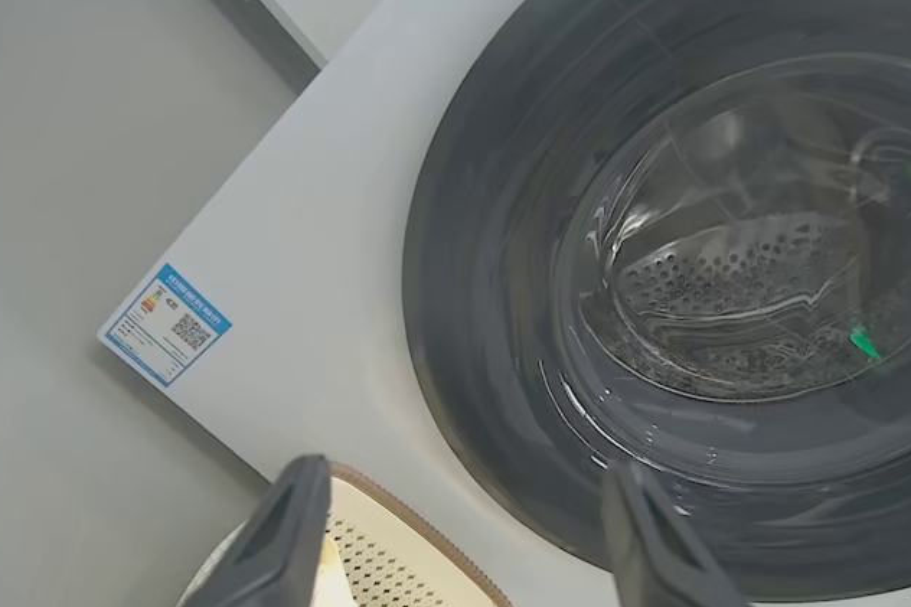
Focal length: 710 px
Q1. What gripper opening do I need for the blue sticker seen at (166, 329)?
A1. ~6.3 centimeters

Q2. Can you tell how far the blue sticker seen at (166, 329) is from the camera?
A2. ~54.6 centimeters

